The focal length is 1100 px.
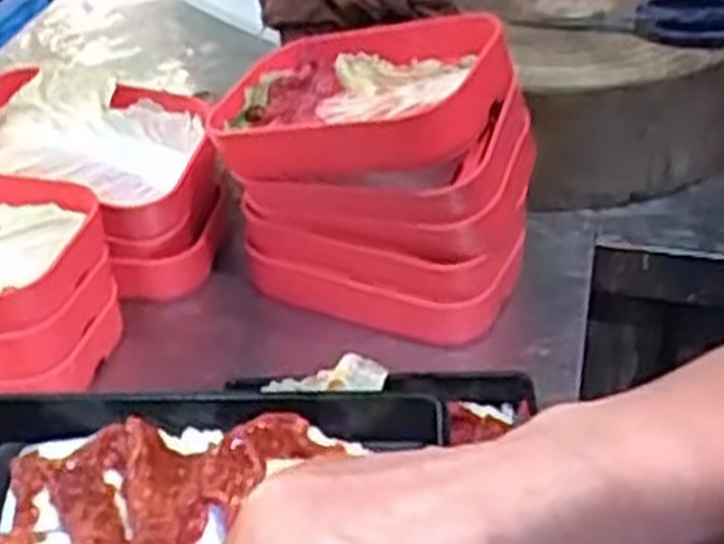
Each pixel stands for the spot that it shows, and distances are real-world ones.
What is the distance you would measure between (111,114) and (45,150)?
0.05 meters

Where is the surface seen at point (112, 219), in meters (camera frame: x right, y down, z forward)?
(-0.166, -0.035, 0.726)

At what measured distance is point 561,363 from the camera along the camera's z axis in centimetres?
71.5

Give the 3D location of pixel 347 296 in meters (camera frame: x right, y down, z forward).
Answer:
(-0.009, 0.016, 0.723)

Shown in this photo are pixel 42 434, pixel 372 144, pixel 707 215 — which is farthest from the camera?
pixel 707 215

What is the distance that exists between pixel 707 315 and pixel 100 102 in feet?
1.59

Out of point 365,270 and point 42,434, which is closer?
point 42,434

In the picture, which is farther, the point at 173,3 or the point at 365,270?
the point at 173,3

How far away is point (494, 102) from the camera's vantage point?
64.0cm

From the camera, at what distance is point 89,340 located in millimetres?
711

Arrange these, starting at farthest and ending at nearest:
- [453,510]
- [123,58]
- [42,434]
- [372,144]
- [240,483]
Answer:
[123,58], [372,144], [42,434], [240,483], [453,510]

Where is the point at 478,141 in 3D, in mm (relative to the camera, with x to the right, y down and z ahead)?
(69, -77, 650)

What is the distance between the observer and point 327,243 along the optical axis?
2.321 ft

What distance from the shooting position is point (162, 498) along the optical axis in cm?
39.5

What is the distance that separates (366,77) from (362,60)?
12 mm

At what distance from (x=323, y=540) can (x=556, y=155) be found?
63.8 cm

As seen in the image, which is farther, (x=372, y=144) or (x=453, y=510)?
(x=372, y=144)

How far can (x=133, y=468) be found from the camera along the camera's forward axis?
402 mm

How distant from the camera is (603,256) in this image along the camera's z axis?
0.83 meters

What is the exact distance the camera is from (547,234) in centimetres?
82.3

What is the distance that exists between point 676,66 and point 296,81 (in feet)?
0.93

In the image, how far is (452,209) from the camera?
2.161 ft

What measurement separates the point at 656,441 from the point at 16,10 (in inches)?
87.77
